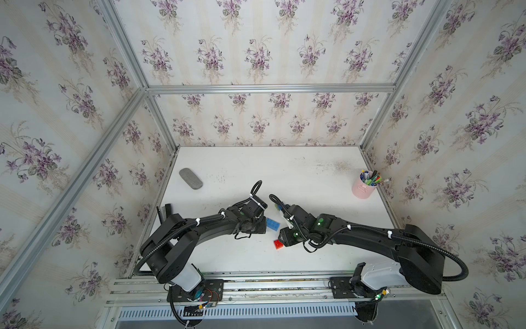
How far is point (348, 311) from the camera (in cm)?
70.7
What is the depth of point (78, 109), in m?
0.62
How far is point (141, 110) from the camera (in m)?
0.95
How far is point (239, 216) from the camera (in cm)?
63.9
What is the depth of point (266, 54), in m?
0.88
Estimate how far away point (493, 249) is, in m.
0.59
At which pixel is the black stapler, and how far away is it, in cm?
(164, 212), 91.4 cm
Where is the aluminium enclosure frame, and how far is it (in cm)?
(50, 225), 50.4 cm
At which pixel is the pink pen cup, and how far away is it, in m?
(360, 189), 0.945 m
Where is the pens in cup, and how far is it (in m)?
(367, 177), 0.963 m
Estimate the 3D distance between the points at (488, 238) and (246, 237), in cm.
76.0
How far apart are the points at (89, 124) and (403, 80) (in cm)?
127.3
